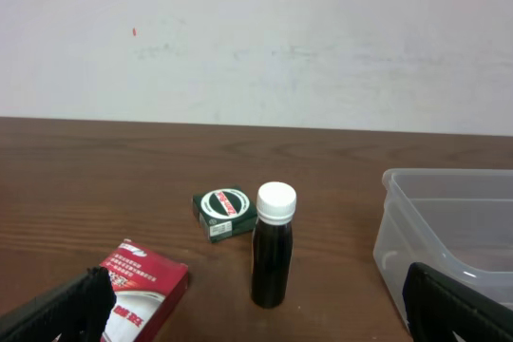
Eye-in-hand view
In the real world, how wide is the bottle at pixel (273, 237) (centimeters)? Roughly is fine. 3 centimeters
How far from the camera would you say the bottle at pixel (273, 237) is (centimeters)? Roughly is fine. 24 centimeters
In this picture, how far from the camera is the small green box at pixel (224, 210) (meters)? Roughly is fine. 0.35 meters
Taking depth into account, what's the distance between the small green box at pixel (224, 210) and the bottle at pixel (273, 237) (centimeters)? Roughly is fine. 12 centimeters
